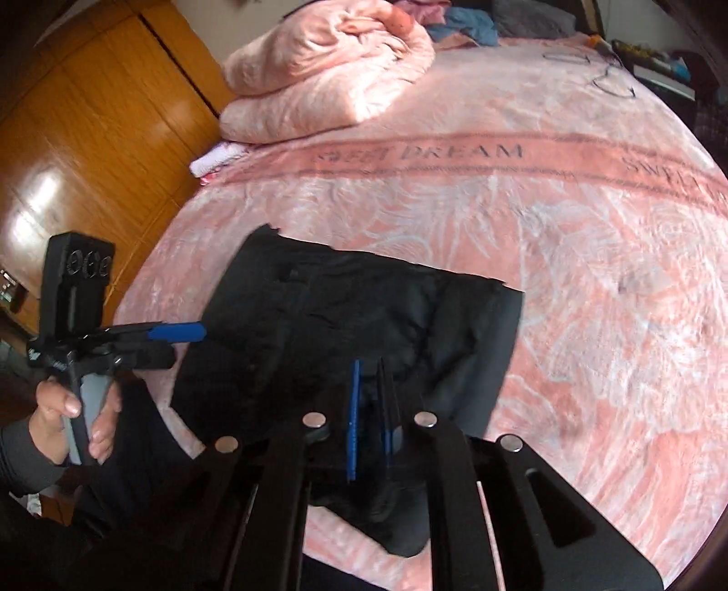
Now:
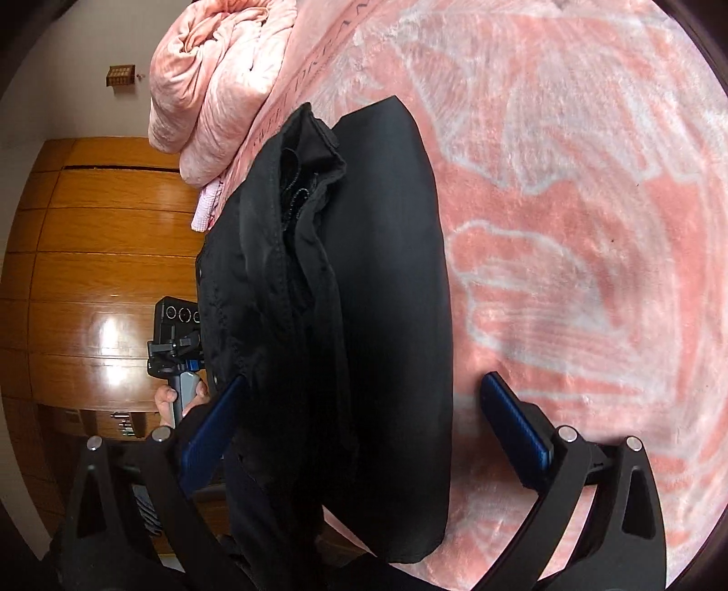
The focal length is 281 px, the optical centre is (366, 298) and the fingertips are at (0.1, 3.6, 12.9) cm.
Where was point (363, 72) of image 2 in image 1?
[486, 218]
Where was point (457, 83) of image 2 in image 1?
[546, 296]
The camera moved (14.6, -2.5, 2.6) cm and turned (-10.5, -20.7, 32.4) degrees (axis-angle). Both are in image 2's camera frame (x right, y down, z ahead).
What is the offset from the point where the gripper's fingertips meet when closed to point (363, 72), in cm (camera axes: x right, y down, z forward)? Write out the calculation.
Same point in image 1: (486, 218)
Lens distortion: too large to triangulate
Estimated depth ~ 19.1 cm
Right of the camera ~ -0.2 cm
Down from the camera ~ -20.4 cm
From the fingertips = (right, down, depth) - fingertips = (-0.2, -20.4, 19.1) - (0.1, 3.6, 12.9) = (-0.3, -24.0, 6.2) cm
Between the fingers? no
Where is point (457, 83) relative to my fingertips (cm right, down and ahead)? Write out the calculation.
Same point in image 1: (546, 296)
Lens distortion: too large to triangulate
Estimated depth ~ 11.7 cm
Right of the camera ~ 5.1 cm
Down from the camera ~ -12.1 cm
From the fingertips = (right, down, depth) - fingertips = (5.1, -12.1, 11.7) - (0.1, 3.6, 12.9) = (5.0, -15.7, -1.2) cm
Between the fingers? no
